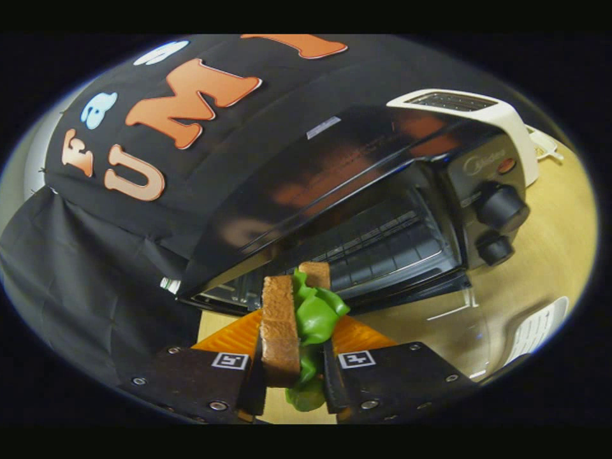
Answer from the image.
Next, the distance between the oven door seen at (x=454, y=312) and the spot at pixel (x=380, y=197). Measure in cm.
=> approx. 17.8 cm
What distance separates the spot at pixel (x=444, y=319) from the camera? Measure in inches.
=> approx. 6.6 in
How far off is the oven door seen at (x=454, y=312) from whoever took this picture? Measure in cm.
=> approx. 16.2 cm
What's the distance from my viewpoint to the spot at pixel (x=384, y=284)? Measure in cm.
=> approx. 22.4 cm
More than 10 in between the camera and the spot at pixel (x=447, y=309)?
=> no
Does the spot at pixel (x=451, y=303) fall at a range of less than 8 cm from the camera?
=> no
